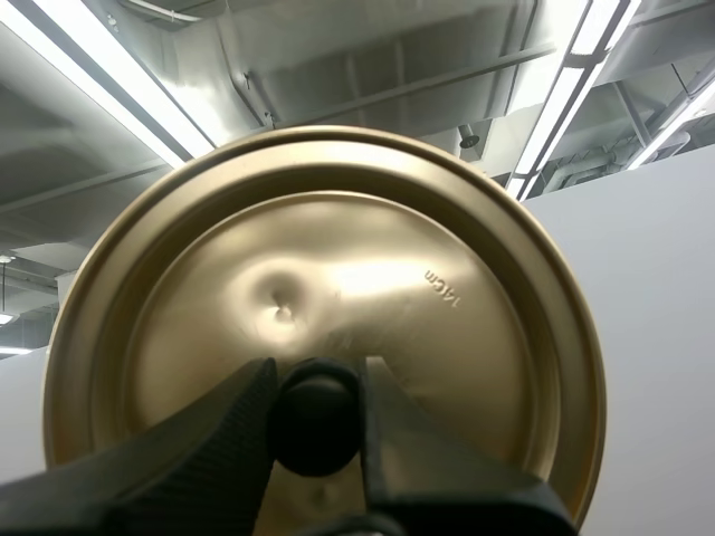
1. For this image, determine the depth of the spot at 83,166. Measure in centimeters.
231.0 cm.
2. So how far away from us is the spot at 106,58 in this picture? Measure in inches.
60.0 in.
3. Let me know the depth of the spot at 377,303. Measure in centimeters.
15.1 cm.
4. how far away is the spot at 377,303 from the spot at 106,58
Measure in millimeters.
1817 mm.
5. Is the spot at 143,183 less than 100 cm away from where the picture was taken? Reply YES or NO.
NO.
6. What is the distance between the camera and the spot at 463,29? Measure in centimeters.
191.9 cm.
